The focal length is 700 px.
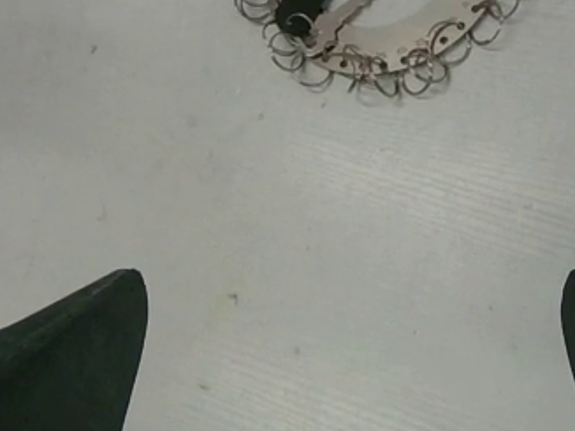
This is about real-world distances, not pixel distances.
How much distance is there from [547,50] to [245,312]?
0.682ft

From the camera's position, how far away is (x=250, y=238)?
1.263ft

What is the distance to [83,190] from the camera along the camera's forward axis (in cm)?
43.8

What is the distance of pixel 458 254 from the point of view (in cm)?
33.5

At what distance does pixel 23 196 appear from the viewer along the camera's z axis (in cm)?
45.7

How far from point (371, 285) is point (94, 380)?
23.9cm

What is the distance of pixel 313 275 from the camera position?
0.37 m

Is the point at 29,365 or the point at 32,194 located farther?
the point at 32,194

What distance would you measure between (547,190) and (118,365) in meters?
0.24

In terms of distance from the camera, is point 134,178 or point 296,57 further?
point 134,178

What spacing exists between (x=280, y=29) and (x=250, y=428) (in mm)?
217

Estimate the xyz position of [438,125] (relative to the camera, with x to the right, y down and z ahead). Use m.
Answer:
(0.078, -0.046, 0.349)

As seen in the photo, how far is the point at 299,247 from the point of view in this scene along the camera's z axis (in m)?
0.37

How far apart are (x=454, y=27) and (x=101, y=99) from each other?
223 mm

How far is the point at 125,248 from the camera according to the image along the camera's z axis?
1.373ft

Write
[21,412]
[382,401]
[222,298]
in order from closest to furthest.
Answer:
[21,412] → [382,401] → [222,298]

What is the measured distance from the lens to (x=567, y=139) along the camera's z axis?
32.0cm

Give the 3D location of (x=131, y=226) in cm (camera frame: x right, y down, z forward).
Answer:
(-9.1, 0.6, 41.9)

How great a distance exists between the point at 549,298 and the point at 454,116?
102 mm

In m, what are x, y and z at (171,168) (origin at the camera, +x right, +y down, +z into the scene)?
(-0.066, -0.028, 0.413)

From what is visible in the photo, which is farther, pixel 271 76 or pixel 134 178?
pixel 134 178

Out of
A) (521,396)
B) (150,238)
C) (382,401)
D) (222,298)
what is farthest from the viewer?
(150,238)

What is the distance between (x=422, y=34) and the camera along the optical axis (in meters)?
0.36
